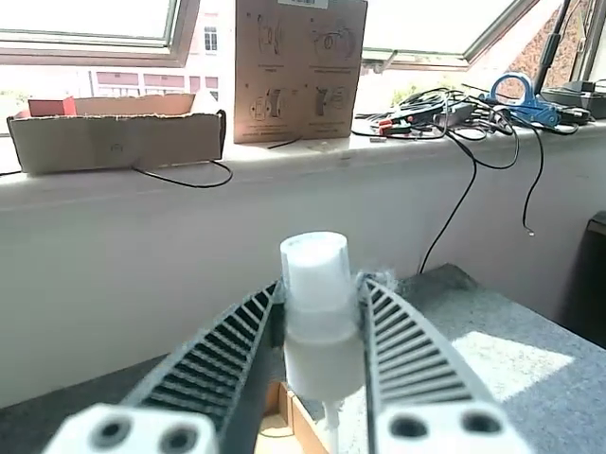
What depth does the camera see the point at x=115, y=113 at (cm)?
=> 54.3 centimeters.
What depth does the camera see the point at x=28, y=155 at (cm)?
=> 39.0 centimeters.
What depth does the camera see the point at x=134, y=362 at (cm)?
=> 54.5 centimeters.
